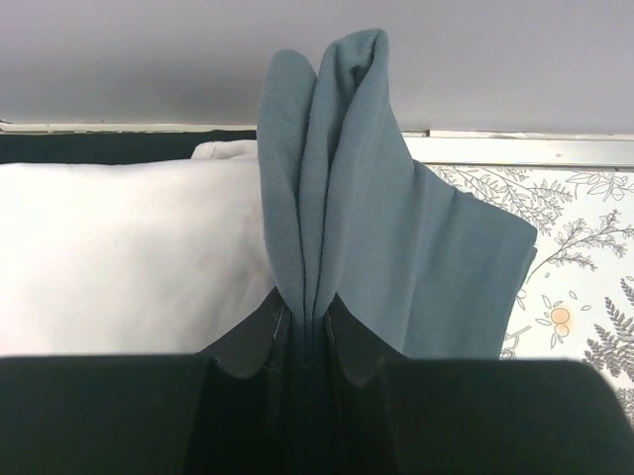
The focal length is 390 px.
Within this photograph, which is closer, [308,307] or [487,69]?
[308,307]

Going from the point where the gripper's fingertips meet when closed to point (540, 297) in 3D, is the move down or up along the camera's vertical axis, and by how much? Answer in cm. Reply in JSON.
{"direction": "down", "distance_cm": 2.2}

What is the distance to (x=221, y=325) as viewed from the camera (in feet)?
0.742

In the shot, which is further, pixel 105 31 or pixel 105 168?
pixel 105 168

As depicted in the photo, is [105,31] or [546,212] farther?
[546,212]

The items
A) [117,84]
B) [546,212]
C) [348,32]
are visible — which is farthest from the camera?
[546,212]

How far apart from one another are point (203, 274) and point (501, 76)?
213 millimetres

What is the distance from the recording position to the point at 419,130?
309 mm

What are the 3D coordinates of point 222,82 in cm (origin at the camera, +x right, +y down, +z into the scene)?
(-5.6, -10.2, 24.9)

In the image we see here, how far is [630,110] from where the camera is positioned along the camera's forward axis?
0.263 m

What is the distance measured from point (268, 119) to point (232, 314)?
138 millimetres

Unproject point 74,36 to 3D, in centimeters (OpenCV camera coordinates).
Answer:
(-12.5, -11.0, 20.5)

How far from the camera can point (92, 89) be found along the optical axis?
26.0 centimetres

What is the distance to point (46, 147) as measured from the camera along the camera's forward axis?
0.885 feet

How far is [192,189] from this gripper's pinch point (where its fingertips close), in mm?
115

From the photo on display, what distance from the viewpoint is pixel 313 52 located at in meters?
0.214

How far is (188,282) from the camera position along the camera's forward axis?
227 millimetres

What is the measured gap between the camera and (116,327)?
22.6 centimetres

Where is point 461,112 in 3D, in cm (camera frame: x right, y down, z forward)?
(10.9, -9.2, 27.7)

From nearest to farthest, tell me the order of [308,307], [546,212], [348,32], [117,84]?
[308,307] < [348,32] < [117,84] < [546,212]

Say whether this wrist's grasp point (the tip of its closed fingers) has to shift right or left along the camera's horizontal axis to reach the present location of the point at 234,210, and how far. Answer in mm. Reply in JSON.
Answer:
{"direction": "left", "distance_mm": 42}

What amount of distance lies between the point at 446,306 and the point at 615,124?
0.643 ft

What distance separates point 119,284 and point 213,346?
0.172 meters

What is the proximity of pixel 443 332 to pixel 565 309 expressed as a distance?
0.107 m

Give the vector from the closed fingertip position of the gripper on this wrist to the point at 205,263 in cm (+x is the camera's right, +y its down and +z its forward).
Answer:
(-5.9, -0.5, 7.8)

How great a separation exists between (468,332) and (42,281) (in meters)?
0.266

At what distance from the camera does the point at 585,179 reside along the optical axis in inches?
11.26
